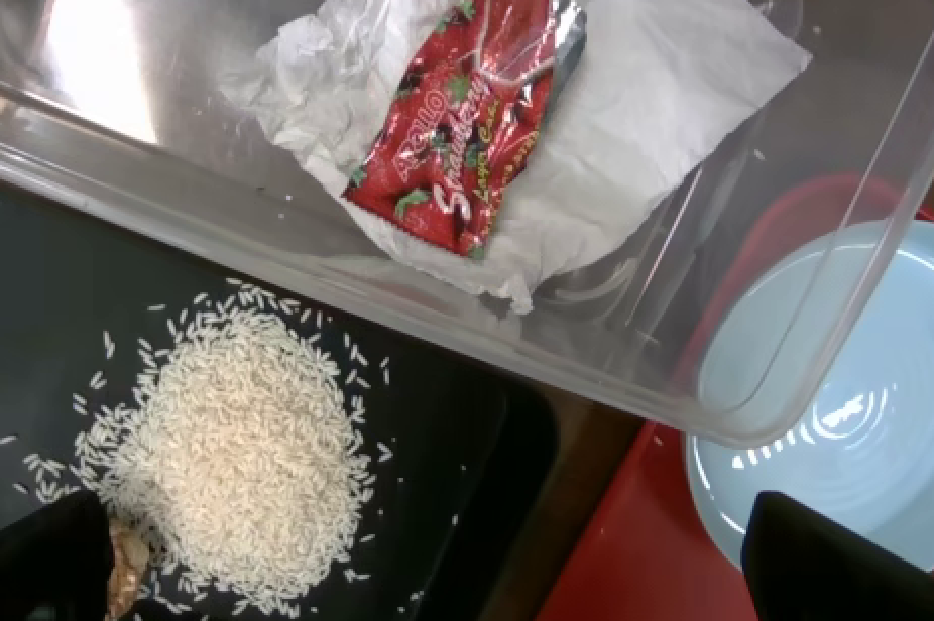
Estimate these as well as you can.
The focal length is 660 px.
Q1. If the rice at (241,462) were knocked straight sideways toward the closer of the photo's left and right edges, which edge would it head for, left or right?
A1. left

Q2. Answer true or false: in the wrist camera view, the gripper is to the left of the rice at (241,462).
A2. false

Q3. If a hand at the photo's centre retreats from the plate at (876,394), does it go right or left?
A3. left

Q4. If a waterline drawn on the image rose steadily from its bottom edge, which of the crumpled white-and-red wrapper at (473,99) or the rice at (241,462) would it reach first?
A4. the rice

